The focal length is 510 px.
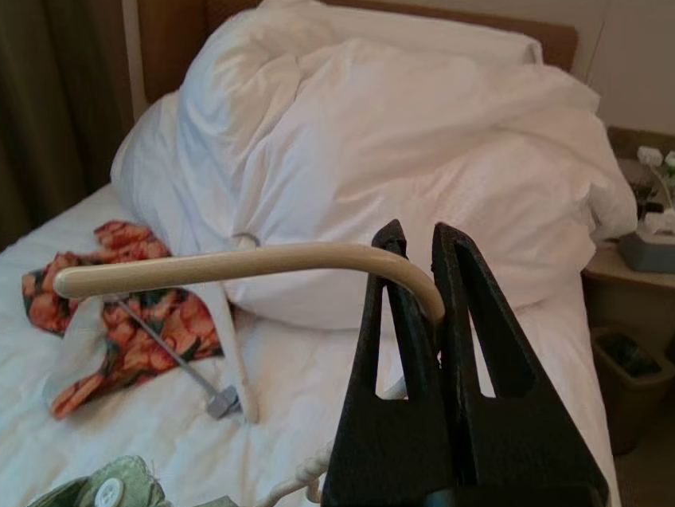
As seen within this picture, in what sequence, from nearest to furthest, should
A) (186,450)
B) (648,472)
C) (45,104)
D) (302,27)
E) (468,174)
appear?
(186,450) → (468,174) → (302,27) → (648,472) → (45,104)

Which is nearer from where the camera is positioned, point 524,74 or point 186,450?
point 186,450

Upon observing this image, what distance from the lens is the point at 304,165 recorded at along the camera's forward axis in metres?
0.862

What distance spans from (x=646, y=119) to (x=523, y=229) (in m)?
0.839

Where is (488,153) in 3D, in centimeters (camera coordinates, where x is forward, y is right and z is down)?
(91.3, 27.4, -18.0)

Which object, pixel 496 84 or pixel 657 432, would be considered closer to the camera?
pixel 496 84

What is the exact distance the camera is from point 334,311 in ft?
2.846

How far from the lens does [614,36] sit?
134.0 cm

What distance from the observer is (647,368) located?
4.292ft

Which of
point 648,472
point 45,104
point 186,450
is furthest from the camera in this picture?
point 45,104

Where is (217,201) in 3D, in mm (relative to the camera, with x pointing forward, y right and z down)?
(929, -207, -91)

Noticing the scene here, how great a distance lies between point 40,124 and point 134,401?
1.365 metres

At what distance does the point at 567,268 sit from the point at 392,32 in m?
0.761

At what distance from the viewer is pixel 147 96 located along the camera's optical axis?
1.479 metres

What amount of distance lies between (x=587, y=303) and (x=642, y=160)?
1.491ft

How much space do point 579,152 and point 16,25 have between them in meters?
1.697

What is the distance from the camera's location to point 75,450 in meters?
0.716

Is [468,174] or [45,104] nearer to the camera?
[468,174]

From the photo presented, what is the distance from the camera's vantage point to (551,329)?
925 millimetres

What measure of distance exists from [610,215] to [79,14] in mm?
1830

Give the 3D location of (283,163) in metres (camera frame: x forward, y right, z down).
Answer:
(0.882, -0.088, -0.150)

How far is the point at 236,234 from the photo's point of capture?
90.1 cm

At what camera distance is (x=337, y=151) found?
0.847 metres
